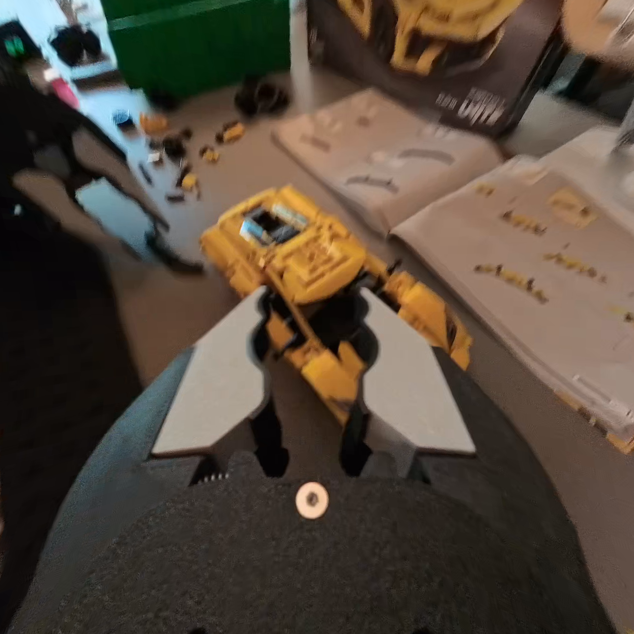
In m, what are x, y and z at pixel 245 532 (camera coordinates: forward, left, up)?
(0.045, 0.012, -0.037)

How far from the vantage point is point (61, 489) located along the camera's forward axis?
0.607ft

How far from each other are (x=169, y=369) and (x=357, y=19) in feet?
1.867

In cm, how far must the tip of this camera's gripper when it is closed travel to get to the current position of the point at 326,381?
6.7

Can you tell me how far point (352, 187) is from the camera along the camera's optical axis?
1.062ft

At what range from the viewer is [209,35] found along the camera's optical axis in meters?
0.412

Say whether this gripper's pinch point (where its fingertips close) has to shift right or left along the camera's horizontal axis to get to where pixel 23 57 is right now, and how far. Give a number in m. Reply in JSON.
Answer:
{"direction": "left", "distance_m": 0.620}

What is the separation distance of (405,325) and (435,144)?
0.358m

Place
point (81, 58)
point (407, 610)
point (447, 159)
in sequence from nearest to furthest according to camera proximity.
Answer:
point (407, 610), point (447, 159), point (81, 58)

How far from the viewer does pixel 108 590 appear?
4.0 cm

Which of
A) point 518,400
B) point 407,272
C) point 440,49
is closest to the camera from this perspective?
point 518,400

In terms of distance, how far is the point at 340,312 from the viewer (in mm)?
210

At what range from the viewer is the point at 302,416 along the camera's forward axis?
0.219 metres

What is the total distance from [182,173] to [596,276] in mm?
498

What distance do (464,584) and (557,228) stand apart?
1.167 feet

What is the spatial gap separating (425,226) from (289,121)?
28.4 centimetres

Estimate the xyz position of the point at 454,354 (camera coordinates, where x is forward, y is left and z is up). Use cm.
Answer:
(20.2, -10.4, -2.9)

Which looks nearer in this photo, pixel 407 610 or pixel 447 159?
pixel 407 610

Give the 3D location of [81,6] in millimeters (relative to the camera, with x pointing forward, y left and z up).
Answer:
(712, 631, 832)

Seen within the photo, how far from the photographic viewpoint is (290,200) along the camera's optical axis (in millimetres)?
266

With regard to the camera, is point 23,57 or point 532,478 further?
point 23,57

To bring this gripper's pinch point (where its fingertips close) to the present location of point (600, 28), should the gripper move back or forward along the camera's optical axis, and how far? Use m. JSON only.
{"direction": "forward", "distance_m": 0.074}

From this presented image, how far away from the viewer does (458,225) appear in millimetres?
285

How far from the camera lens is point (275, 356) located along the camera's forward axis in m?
0.224

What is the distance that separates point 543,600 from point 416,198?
0.328 meters

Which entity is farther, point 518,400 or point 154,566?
point 518,400

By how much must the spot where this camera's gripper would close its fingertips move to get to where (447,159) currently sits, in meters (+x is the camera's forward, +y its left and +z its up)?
(0.173, -0.161, 0.177)
